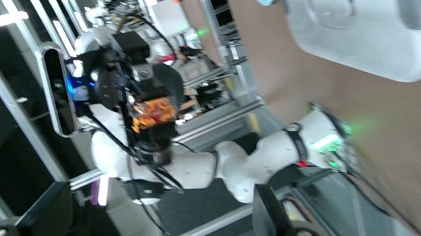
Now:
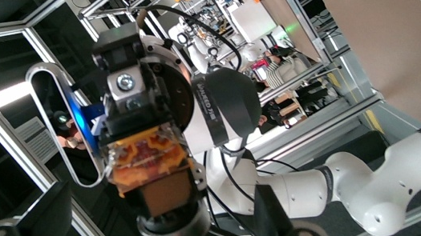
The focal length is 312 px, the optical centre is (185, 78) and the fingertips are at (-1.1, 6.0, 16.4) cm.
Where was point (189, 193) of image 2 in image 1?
[171, 133]
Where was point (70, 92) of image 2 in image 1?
[64, 66]
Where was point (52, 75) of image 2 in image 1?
[58, 52]
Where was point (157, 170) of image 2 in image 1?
[160, 119]
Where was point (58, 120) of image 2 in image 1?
[54, 85]
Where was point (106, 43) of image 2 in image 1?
[130, 44]
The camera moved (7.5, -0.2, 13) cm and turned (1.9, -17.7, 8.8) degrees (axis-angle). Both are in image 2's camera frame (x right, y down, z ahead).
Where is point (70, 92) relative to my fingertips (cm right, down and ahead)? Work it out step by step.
In image 1: (64, 66)
Lens distortion: small
With the camera's turn undone = (64, 66) rotated by (-1.9, 17.7, -8.8) degrees = (166, 87)
Disparity in x = 166 − 70 = 96 px
Pixels from centre = 166 − 185 = -19 px
Depth = (focal length × move right − pixels from centre × move ahead) / disparity = (312 × 7.5 − (-19) × 13) / 96 = (2340 − (-247)) / 96 = 2587 / 96 = 26.9 cm
Right of the camera ≈ -10.1 cm
Down from the camera ≈ 1.3 cm
From the fingertips = (right, down, depth) − fingertips = (-10.1, 1.3, 26.9) − (-1.1, 6.0, 16.4) = (-9.0, -4.7, 10.5) cm
Between the fingers? no
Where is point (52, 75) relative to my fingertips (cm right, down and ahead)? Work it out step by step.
In image 1: (58, 52)
Lens distortion: small
With the camera's turn undone = (58, 52) rotated by (-1.9, 17.7, -8.8) degrees = (159, 75)
Disparity in x = 159 − 52 = 107 px
Pixels from centre = 159 − 185 = -26 px
Depth = (focal length × move right − pixels from centre × move ahead) / disparity = (312 × 7.5 − (-26) × 13) / 107 = (2340 − (-338)) / 107 = 2678 / 107 = 25.0 cm
Right of the camera = (x − centre x) × depth / focal length = (52 − 185) × 25.0 / 312 = -10.7 cm
Down from the camera = (y − centre y) × depth / focal length = (75 − 78) × 25.0 / 312 = -0.2 cm
From the fingertips = (right, down, depth) − fingertips = (-10.7, -0.2, 25.0) − (-1.1, 6.0, 16.4) = (-9.6, -6.2, 8.6) cm
Between the fingers? no
